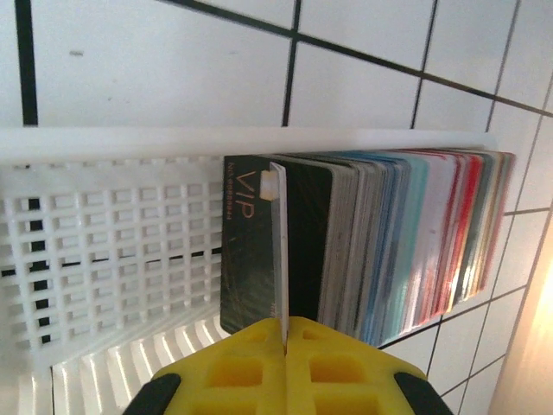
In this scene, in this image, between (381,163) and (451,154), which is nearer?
(381,163)

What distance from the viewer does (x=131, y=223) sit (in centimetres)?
13.4

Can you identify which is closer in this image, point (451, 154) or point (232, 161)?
point (232, 161)

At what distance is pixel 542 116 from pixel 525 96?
4.9cm

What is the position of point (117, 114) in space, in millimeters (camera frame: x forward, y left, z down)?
(121, 57, -35)

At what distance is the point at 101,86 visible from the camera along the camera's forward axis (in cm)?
11.6

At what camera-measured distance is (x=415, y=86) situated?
209 millimetres

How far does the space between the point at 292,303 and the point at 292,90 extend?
9.7 centimetres

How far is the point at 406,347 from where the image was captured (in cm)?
29.0

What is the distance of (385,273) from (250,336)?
0.08 metres

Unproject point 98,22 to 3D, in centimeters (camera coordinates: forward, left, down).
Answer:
(11.1, 5.9, -6.2)

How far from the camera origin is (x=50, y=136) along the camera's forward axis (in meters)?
0.11

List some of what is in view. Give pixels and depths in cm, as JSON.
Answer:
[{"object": "credit cards", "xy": [406, 243], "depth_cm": 14.4}, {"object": "white slotted tray", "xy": [113, 251], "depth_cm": 13.2}, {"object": "black VIP card", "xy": [246, 251], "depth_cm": 14.0}]

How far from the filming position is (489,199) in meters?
0.18

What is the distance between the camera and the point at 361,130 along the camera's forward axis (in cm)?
19.2

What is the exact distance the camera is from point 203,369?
0.07m

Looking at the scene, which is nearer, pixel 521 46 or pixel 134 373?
pixel 134 373

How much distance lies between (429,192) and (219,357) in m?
0.11
